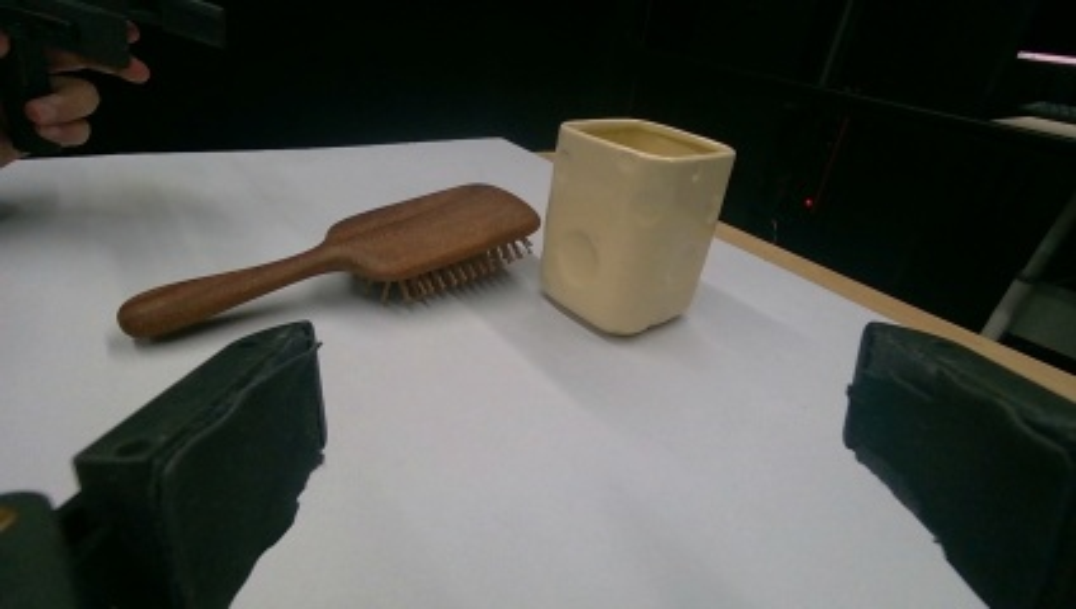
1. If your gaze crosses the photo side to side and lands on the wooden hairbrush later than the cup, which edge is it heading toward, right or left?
left
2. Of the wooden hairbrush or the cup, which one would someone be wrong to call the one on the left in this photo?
the cup
